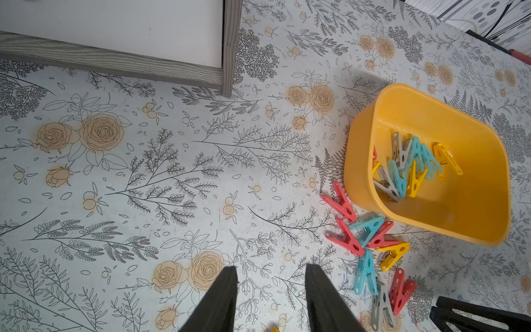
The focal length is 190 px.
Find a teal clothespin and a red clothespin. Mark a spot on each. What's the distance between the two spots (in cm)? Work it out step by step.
Teal clothespin: at (366, 272), depth ~ 24.6 cm
Red clothespin: at (401, 293), depth ~ 25.9 cm
Offset in the image plane ~ 6.6 cm
Depth offset = 25.9 - 24.6 = 1.3 cm
Total distance = sqrt(offset in the image plane**2 + depth offset**2) = sqrt(6.6**2 + 1.3**2) = 6.7 cm
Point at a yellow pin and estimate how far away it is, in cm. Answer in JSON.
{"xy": [397, 250], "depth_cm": 26.5}
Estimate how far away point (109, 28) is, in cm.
16.5
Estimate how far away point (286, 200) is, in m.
0.242
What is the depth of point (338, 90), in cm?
28.6
